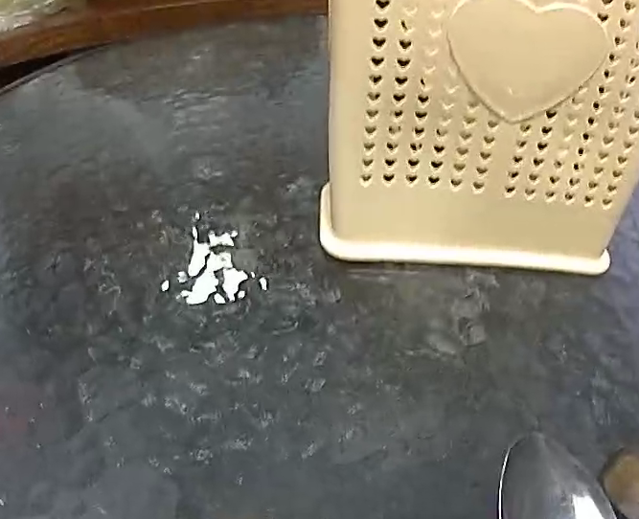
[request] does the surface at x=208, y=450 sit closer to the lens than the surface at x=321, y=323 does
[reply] Yes.
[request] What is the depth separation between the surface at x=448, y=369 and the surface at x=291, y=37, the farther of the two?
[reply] About 31.8 centimeters.
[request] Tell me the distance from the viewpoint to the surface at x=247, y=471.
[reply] About 17.0 centimeters.
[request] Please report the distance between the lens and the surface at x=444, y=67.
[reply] About 19.4 centimeters.
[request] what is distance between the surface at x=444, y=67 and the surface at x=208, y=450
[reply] About 15.0 centimeters.
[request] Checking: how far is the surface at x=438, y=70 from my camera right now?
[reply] About 19.5 centimeters.
